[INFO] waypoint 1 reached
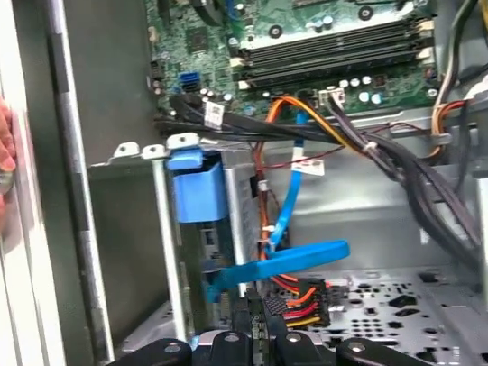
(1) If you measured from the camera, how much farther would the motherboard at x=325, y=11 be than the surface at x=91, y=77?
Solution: 7.9 cm
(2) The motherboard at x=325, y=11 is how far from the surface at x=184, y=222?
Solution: 22.2 cm
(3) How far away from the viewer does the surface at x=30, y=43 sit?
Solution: 18.5 cm
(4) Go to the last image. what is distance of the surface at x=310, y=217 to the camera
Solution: 33.7 cm
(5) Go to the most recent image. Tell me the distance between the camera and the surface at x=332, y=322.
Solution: 25.8 cm
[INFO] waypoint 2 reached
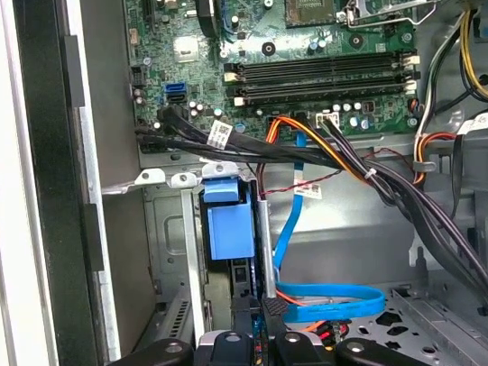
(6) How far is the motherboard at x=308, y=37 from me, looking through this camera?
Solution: 30.5 cm
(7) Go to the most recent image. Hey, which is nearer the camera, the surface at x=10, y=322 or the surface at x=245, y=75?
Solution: The surface at x=245, y=75
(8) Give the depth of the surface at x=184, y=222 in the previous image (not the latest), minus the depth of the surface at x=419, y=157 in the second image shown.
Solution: -10.0 cm
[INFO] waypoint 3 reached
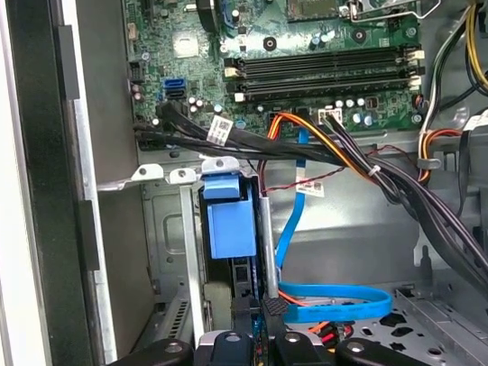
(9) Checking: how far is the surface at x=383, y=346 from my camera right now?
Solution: 11.0 cm
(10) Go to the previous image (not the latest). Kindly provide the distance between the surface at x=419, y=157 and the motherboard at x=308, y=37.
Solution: 13.6 cm
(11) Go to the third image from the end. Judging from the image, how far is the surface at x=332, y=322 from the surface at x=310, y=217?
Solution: 10.3 cm
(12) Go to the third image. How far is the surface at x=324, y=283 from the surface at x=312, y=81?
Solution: 18.3 cm
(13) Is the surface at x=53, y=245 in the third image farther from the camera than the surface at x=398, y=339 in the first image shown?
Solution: No
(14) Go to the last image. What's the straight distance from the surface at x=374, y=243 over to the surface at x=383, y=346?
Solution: 23.5 cm
